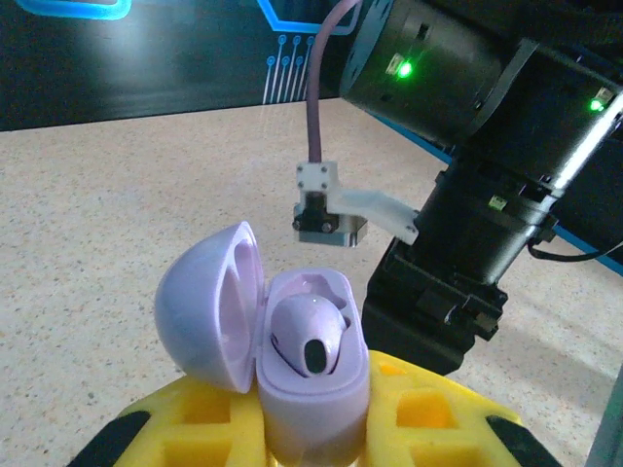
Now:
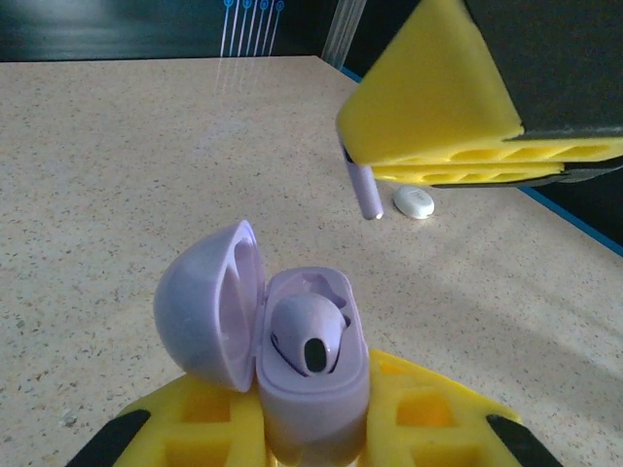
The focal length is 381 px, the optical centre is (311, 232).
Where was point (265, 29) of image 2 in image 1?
[299, 80]
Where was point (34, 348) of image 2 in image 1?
[151, 324]
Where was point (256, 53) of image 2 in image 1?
[292, 100]
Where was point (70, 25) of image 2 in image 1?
[152, 90]
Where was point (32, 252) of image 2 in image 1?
[141, 261]
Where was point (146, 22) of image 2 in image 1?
[207, 83]
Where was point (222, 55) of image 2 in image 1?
[264, 103]
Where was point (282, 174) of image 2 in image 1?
hidden
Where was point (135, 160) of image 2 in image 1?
[204, 193]
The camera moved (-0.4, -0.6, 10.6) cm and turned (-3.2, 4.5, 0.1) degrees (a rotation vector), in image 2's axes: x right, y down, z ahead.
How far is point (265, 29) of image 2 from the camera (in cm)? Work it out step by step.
Match in image 1: (299, 80)
Lens distortion: small
With the camera's turn undone = (299, 80) rotated by (3.2, -4.5, -0.1) degrees = (268, 54)
Parallax in y = 54 - 29 = 25 px
Pixels from centre = 54 - 232 = -178 px
Depth = (focal length × move down - pixels from centre × move ahead) / parallax = (381 × (-0.6) - (-178) × 10.6) / 25 = (-228.6 - (-1886.8)) / 25 = 1658.2 / 25 = 66.3 cm
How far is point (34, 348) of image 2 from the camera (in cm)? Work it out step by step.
Match in image 1: (151, 324)
Lens distortion: small
With the camera's turn undone = (151, 324) rotated by (3.2, -4.5, -0.1) degrees = (117, 305)
Parallax in x = 117 - 34 = 83 px
Pixels from centre = 117 - 311 = -194 px
Depth = (focal length × move right - pixels from centre × move ahead) / parallax = (381 × (-0.4) - (-194) × 10.6) / 83 = (-152.4 - (-2056.4)) / 83 = 1904 / 83 = 22.9 cm
